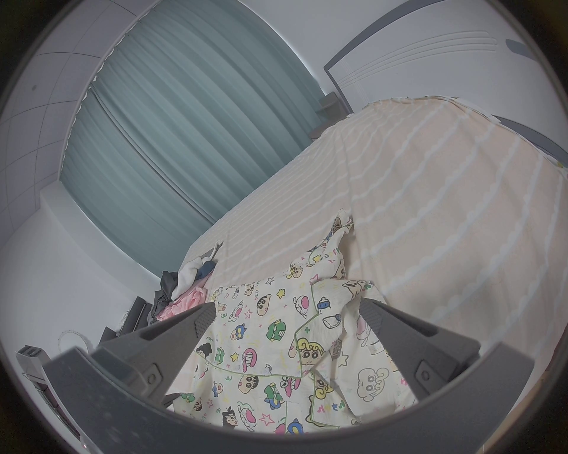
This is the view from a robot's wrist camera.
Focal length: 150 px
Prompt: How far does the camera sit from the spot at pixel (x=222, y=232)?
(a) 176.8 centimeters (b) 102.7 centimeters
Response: b

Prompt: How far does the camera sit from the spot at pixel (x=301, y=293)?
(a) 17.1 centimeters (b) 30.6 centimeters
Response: b

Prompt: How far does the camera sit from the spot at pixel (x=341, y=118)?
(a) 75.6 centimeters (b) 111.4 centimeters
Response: b

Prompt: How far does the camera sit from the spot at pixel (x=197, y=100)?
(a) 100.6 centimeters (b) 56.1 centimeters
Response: a

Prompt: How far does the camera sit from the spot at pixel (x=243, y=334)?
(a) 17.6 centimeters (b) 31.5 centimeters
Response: b

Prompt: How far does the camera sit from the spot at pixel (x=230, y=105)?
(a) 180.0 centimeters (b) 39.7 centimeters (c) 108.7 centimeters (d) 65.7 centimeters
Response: c

